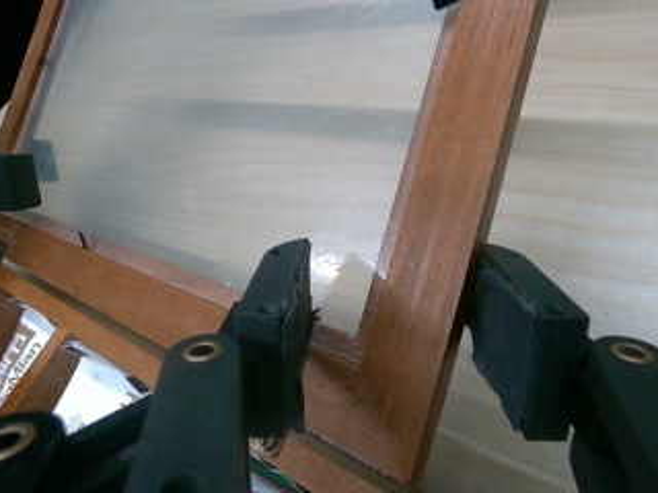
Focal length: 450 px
does the surface at (636, 272) sit closer to the lens than the surface at (519, 235) does
Write 1 for yes and 0 for no.
=> 1
Depth-wise, which is further back, the surface at (420, 302) or the surface at (650, 183)?
=> the surface at (650, 183)
Measure the surface at (455, 450) to the surface at (118, 321), straight line. I need it in cm.
=> 11.4 centimeters
Which is at less depth: the surface at (533, 122) or the surface at (118, 321)?
=> the surface at (118, 321)
Tell me how far into the scene the surface at (455, 450) sits, measured from the camera. I need it in cm.
=> 13.3 centimeters
Please estimate how far the surface at (650, 183) lies from the surface at (519, 235). I need it in cm.
=> 4.7 centimeters
What is the Euclidean distance between the surface at (533, 122) and the surface at (636, 272) in cm?
=> 7.6 centimeters
